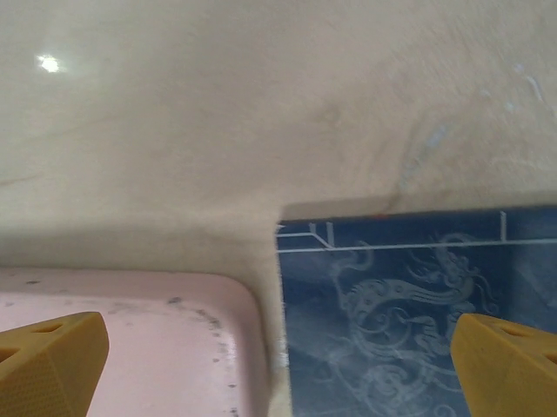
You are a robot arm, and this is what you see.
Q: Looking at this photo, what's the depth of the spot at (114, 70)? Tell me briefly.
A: It's about 12.3 centimetres away.
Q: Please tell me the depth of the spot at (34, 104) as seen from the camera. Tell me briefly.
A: Maybe 13.4 centimetres.
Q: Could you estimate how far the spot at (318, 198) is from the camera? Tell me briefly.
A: 11.6 centimetres, roughly.
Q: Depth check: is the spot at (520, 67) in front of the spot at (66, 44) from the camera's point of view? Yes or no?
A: yes
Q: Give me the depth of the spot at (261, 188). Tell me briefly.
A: It's 12.0 centimetres away.
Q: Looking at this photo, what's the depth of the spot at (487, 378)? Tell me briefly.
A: 7.9 centimetres, roughly.
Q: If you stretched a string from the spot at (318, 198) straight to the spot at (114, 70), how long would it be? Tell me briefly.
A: Looks like 8.6 centimetres.
